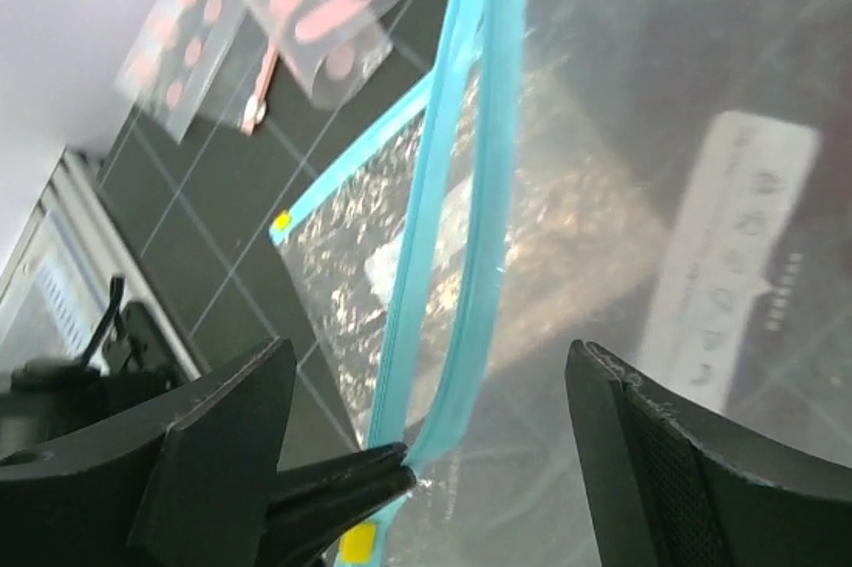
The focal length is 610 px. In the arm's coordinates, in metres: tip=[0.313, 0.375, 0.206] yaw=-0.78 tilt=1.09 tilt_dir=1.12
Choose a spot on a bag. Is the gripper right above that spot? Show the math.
Bag: at (701, 200)
Spot straight below the gripper: (456, 350)
Gap right in the image ≈ 0.036 m
Gap up in the image ≈ 0.074 m
Image right, in the arm's axes = (cos(yaw), sin(yaw)) = (cos(-0.78), sin(-0.78)) = (0.711, -0.703)
Image up, in the arm's axes = (-sin(yaw), cos(yaw)) = (0.703, 0.711)
Move = gap right × image right + gap up × image up = 0.036 × (0.711, -0.703) + 0.074 × (0.703, 0.711) = (0.078, 0.027) m
New position = tip + move = (0.313, 0.375) + (0.078, 0.027) = (0.391, 0.402) m
Length of the move = √(0.078² + 0.027²) = 0.083 m
Lined up (within 0.02 m)? 0.083 ≥ 0.02, so no
